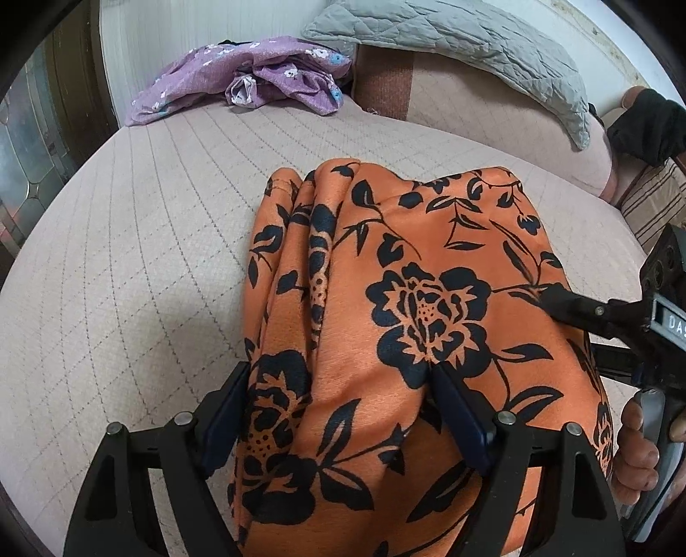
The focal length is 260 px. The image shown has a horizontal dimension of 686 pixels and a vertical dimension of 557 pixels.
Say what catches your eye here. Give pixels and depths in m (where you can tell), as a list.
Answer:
- grey quilted pillow (450, 52)
- pale pink quilted mattress (129, 257): 0.168 m

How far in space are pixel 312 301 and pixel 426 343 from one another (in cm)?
5.2

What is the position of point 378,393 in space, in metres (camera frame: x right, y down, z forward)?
(0.013, 0.035, 0.088)

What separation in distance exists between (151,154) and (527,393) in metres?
0.456

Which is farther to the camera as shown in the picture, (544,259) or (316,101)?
(316,101)

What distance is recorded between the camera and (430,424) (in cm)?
8.9

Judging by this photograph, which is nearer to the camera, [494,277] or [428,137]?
[494,277]

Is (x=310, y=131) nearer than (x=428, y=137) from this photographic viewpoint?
Yes

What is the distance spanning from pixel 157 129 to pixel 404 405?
506 millimetres

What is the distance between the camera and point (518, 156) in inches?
16.67

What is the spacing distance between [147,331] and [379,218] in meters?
0.164

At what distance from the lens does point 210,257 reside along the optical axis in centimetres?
17.6

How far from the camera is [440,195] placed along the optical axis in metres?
0.166

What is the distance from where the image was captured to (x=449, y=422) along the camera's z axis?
84mm

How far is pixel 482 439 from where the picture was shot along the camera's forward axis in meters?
0.063

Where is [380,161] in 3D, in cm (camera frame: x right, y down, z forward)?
(4.4, -15.5, 27.6)

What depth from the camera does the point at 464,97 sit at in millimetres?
352

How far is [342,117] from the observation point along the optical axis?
345mm
